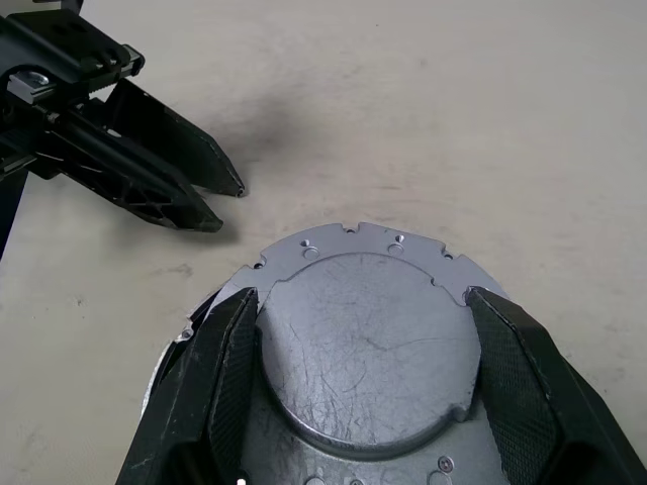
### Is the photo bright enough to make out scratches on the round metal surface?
Yes, the lighting is good enough to show many fine scratches on it.

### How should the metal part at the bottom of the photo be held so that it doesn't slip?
Grip it firmly by opposite sides, with the padded fingers pressed evenly against its raised round section.

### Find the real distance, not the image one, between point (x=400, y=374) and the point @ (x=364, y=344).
11 millimeters.

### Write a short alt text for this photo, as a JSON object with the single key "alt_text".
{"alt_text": "Two black gripper fingers hold a scratched grey metal part over a pale surface, with another black gripper at the upper left."}

